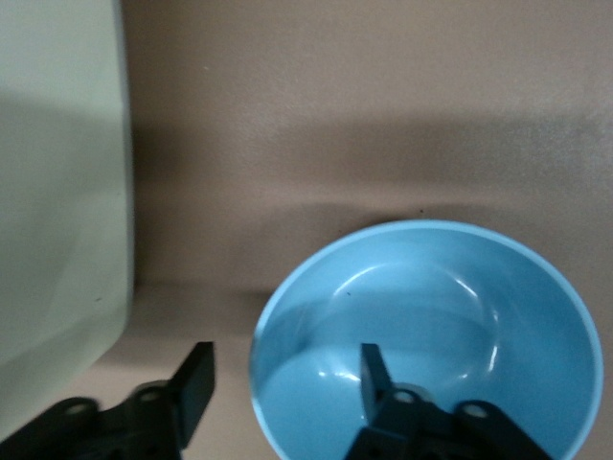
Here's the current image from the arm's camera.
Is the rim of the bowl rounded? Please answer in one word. Yes
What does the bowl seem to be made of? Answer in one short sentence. It seems to be made of smooth, shiny plastic.
Can you tell if the blue bowl at (420, 335) is more than 30 cm away from the camera? (yes/no) no
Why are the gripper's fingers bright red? The gripper's fingers are actually black, not bright red.
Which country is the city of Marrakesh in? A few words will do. Morocco, in North Africa
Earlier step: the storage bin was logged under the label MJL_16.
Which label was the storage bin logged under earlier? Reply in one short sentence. The storage bin was logged under the label MJL_16.
